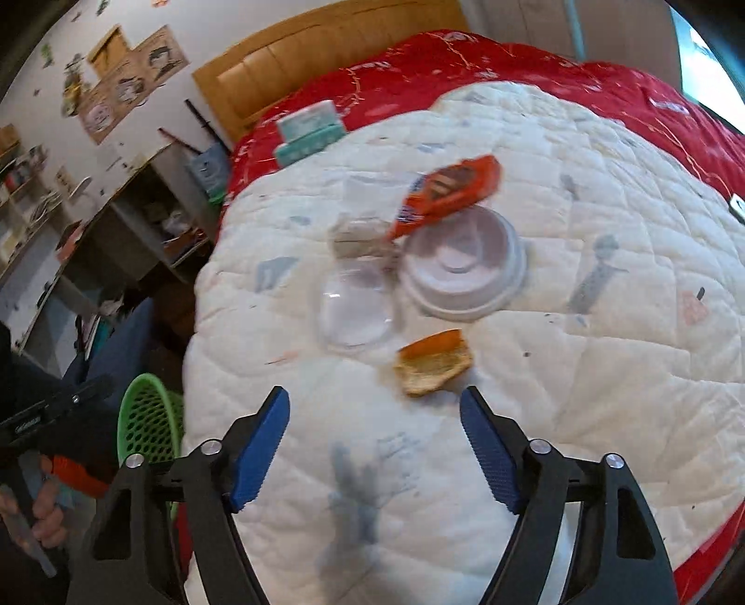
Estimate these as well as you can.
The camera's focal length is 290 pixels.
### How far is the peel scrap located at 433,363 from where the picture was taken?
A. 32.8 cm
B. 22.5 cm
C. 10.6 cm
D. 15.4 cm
D

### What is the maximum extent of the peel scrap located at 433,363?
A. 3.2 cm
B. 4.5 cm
B

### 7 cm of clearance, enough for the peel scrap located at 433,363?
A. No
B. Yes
B

